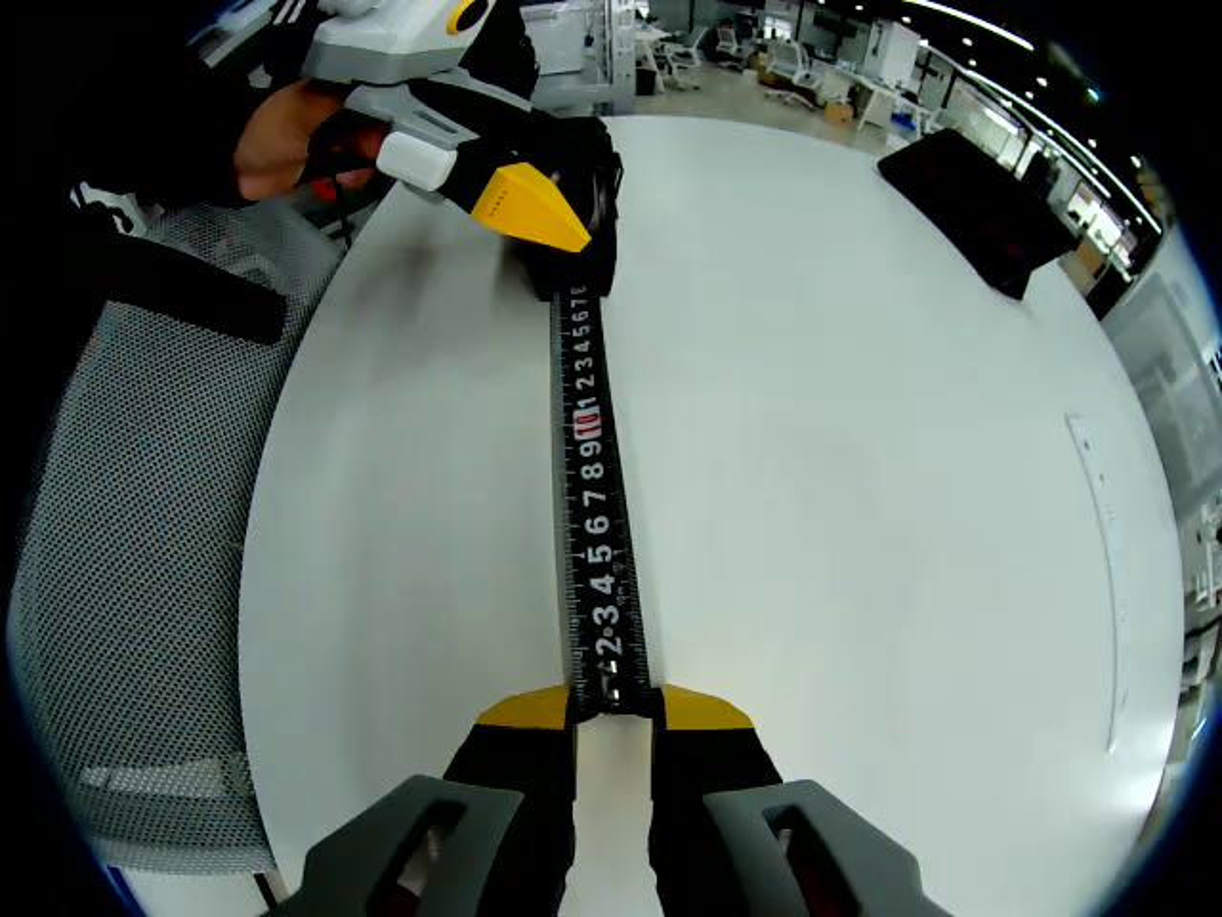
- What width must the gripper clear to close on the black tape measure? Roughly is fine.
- roughly 2 cm
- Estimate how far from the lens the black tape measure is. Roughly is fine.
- roughly 11 cm
